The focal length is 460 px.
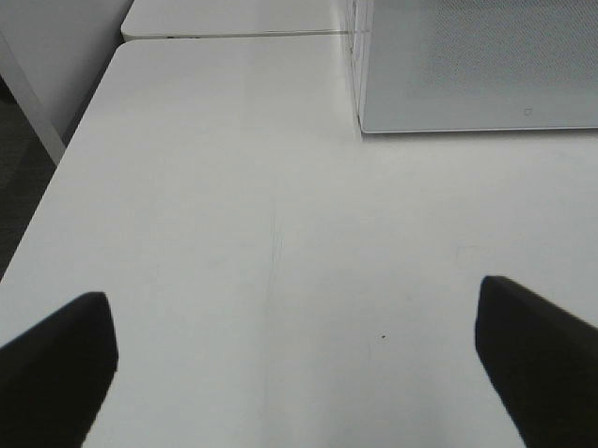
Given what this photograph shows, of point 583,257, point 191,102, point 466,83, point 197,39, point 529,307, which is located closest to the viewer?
point 529,307

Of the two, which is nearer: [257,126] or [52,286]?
[52,286]

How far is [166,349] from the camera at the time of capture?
37.6 cm

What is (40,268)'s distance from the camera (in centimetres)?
43.2

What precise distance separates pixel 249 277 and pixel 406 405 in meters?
0.164

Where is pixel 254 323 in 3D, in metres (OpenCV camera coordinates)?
(-0.037, 0.082, 0.388)

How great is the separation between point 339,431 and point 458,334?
0.395 ft

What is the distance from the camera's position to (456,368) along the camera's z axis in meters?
0.357

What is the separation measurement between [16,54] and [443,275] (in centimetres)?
49.2

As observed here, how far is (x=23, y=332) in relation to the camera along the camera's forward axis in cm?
39.1

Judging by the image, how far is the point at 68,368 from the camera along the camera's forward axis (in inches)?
3.93

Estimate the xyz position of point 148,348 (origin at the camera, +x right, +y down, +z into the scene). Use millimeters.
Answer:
(-120, 100, 377)

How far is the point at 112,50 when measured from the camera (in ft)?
2.305

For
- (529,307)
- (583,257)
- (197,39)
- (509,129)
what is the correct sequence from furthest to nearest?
(197,39) → (509,129) → (583,257) → (529,307)

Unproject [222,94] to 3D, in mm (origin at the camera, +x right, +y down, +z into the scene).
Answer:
(-99, -167, 591)

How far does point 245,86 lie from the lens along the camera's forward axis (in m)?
0.599

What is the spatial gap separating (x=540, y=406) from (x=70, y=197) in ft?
1.604

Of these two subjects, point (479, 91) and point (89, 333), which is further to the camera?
point (479, 91)

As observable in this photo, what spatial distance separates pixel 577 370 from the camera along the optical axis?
0.084 metres

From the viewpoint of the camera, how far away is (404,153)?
50.5 cm

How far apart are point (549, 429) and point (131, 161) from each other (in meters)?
0.500

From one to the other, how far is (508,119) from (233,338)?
1.176 ft

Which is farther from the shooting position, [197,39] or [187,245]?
[197,39]
